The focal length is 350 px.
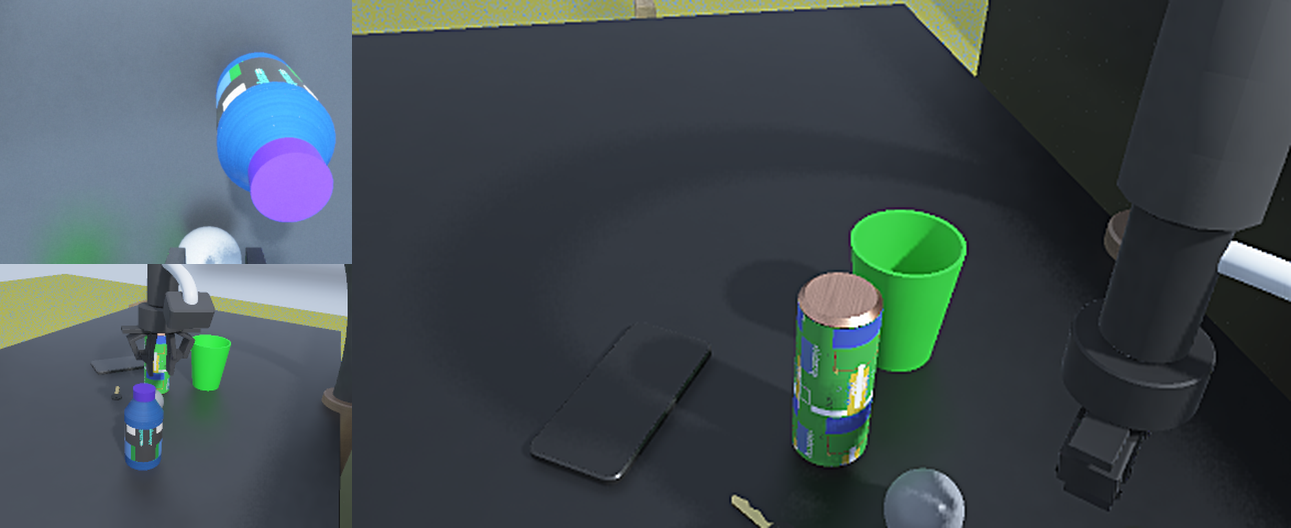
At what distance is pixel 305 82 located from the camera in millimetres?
225

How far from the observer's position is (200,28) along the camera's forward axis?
21.9 cm

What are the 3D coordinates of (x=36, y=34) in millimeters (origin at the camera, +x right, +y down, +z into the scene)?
(-86, -60, 232)

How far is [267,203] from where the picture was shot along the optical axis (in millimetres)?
126

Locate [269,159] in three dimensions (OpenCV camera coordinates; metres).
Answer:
(0.033, 0.010, 0.119)

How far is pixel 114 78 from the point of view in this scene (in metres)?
0.238

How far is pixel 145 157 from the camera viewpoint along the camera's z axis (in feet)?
0.849

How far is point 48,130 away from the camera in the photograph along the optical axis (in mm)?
258

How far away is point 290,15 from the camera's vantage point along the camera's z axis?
21.0 cm

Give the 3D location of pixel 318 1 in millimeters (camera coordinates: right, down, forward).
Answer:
(85, -78, 205)

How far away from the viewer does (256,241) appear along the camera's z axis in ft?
0.918

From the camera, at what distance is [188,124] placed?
245mm
